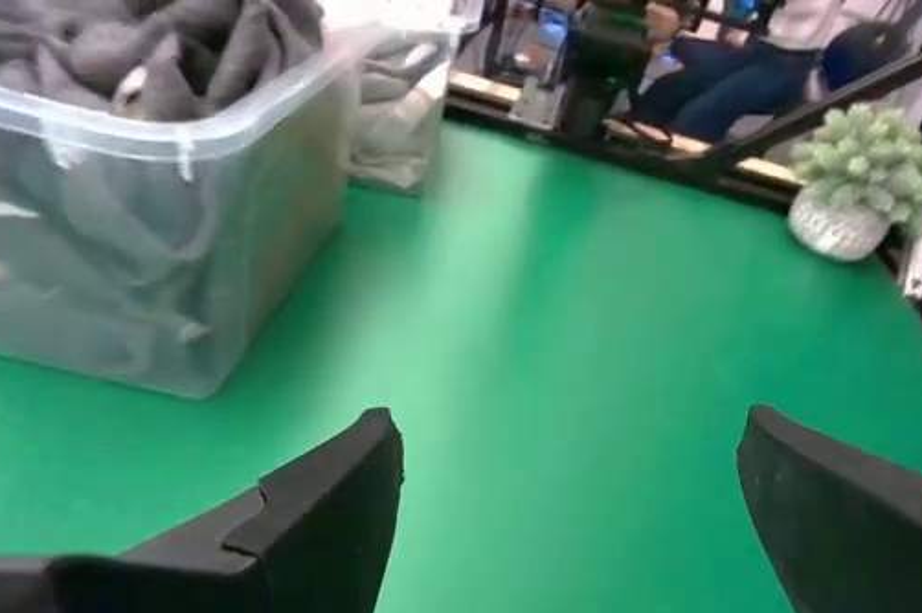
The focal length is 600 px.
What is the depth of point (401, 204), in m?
0.562
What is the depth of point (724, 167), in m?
0.725
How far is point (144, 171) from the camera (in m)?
0.249
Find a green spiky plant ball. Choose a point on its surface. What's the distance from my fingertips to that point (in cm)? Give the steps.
Where the fingertips would meet: at (569, 440), depth ≈ 11.0 cm
Green spiky plant ball: at (869, 166), depth ≈ 64.5 cm
Forward = object depth - fingertip depth = 64.5 - 11.0 = 53.5 cm
Right of the fingertips ≈ 37.9 cm
Down from the fingertips ≈ -20.6 cm
Straight-line distance = √(forward² + right² + down²) = √(53.5² + 37.9² + (-20.6)²) = 68.7 cm
